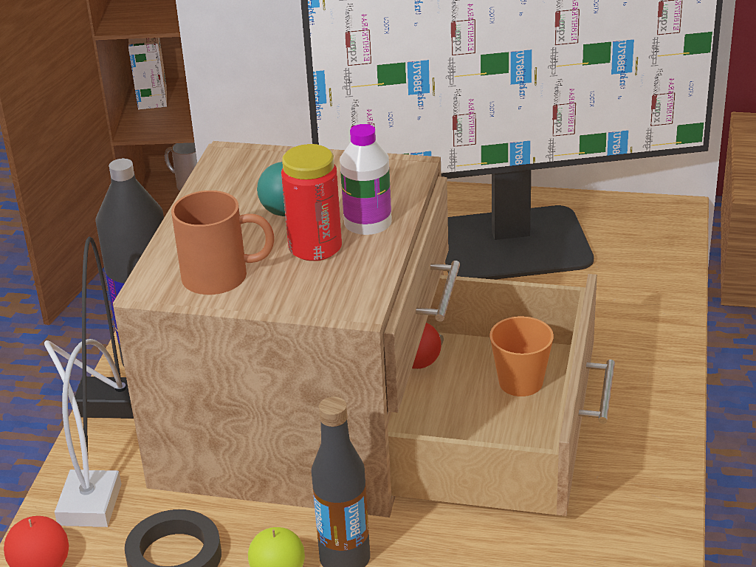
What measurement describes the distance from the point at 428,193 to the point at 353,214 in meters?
0.132

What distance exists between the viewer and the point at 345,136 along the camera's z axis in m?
2.107

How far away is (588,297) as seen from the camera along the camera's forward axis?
6.294 feet

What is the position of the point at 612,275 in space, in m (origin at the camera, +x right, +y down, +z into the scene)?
(0.345, -0.013, 2.184)

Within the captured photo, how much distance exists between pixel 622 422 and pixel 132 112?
1794mm

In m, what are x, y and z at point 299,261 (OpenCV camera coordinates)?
(-0.093, -0.026, 1.750)

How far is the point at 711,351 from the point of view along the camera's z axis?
117.93 inches

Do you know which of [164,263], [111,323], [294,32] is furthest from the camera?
[294,32]

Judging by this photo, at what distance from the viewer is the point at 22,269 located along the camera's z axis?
334.9 cm

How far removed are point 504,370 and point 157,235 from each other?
0.478m

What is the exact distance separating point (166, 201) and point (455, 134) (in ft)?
5.050

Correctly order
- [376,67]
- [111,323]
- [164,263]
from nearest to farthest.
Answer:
[164,263]
[111,323]
[376,67]

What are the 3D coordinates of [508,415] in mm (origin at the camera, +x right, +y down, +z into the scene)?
(168, 170, 1911)

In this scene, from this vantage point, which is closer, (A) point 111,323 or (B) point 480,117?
(A) point 111,323

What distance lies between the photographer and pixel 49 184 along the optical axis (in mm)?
3067

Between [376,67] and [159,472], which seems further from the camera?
[376,67]

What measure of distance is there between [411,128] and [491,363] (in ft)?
1.196

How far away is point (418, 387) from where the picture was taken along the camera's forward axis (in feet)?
6.448

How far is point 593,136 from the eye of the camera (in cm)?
216.1

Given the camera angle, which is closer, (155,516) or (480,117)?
(155,516)

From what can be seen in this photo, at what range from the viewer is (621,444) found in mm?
1881

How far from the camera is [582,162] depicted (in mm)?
2185

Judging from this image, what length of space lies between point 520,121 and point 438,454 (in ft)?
1.950
